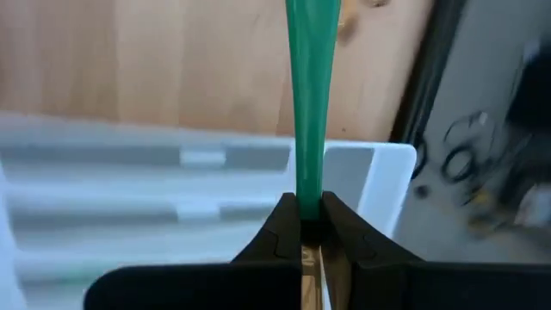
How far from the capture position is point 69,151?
0.678ft

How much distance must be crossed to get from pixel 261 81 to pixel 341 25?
97 millimetres

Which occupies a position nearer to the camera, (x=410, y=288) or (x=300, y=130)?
(x=410, y=288)

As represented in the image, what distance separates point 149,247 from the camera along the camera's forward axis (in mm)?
243

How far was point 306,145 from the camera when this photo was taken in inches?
3.87

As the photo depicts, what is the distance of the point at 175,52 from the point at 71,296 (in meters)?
0.22

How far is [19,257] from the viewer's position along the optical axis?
0.21 meters

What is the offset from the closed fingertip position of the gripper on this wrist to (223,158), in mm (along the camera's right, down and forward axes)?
(-57, -16, 140)

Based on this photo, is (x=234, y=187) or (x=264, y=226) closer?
(x=264, y=226)

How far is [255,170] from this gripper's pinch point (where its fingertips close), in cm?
15.7

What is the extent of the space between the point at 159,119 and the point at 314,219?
188mm

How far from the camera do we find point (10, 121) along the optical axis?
7.57 inches

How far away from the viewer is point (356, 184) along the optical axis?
13.11 inches

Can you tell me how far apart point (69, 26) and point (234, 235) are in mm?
212

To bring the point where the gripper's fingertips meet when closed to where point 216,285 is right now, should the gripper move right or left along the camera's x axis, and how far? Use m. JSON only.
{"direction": "left", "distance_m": 0.018}

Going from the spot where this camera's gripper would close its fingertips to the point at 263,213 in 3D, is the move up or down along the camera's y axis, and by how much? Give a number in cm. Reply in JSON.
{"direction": "down", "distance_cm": 3.8}

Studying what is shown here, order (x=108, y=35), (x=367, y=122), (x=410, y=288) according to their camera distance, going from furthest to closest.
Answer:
(x=367, y=122)
(x=108, y=35)
(x=410, y=288)

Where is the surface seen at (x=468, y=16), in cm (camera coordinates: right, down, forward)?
(20.7, -15.0, 29.6)

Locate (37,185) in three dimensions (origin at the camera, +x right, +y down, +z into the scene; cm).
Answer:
(-17.5, 2.1, 20.2)

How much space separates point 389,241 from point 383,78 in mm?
282

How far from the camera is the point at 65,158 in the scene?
0.21 m

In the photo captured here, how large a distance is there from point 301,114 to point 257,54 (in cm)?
17.0

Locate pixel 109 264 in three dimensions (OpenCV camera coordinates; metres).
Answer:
(-0.141, 0.092, 0.235)

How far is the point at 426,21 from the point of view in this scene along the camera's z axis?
0.31 metres

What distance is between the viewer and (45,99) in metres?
0.20

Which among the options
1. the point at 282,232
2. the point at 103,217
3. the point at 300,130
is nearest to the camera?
the point at 282,232

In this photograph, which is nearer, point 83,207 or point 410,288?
point 410,288
